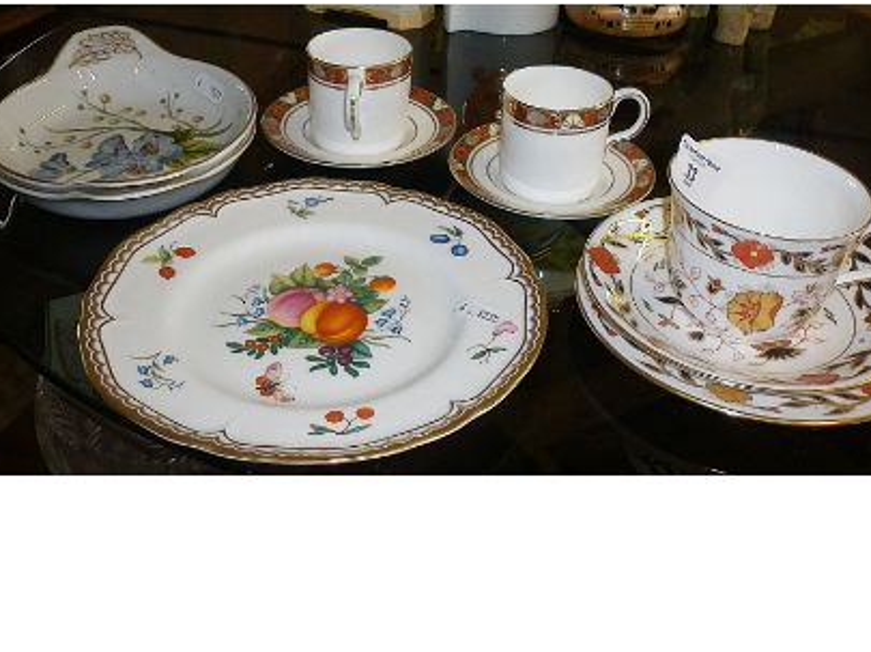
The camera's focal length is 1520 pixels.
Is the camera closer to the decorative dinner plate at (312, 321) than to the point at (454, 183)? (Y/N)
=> Y
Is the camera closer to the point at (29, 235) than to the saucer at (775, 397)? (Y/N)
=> N
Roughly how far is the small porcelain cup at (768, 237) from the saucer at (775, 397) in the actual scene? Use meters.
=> 0.071 meters
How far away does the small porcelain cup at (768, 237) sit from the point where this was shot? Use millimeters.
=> 686 millimeters
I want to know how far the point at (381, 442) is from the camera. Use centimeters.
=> 65.1 centimeters
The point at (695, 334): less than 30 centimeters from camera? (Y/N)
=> N
